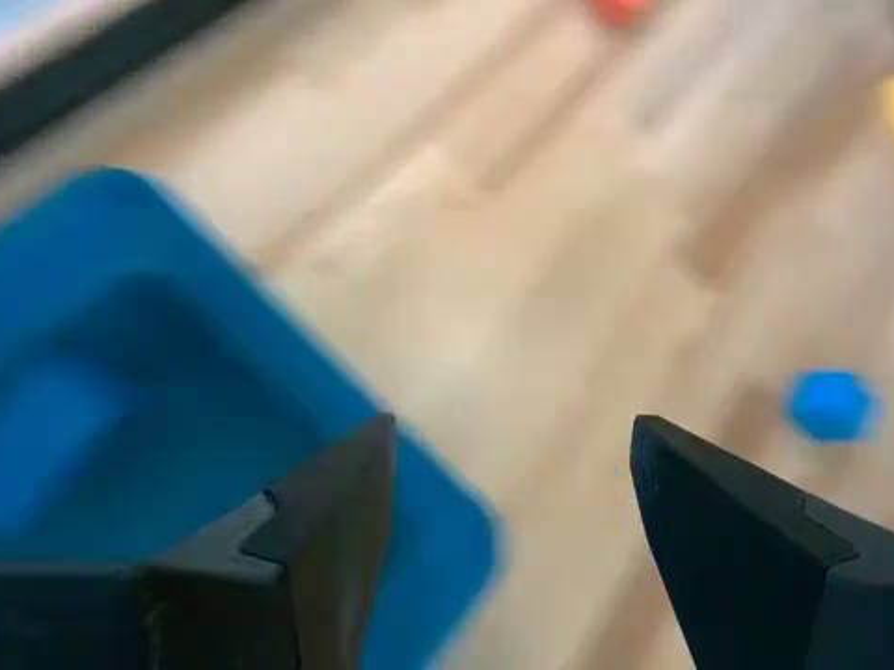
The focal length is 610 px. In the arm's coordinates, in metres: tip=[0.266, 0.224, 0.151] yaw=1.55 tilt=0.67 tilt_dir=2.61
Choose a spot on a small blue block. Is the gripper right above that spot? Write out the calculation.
Small blue block: pixel (831, 399)
Going straight down, the gripper lands at: (352, 466)
Gap right in the image ≈ 0.269 m
Gap up in the image ≈ 0.039 m
Image right, in the arm's axes = (cos(yaw), sin(yaw)) = (cos(1.55), sin(1.55)) = (0.021, 1.000)
Image up, in the arm's axes = (-sin(yaw), cos(yaw)) = (-1.000, 0.021)
Move = gap right · image right + gap up · image up = 0.269 · (0.021, 1.000) + 0.039 · (-1.000, 0.021) = (-0.033, 0.270) m
Target = tip + move = (0.266, 0.224) + (-0.033, 0.270) = (0.233, 0.494) m
Length of the move = √((-0.033)² + 0.270²) = 0.272 m
Lined up (within 0.02 m)? 0.272 ≥ 0.02, so no
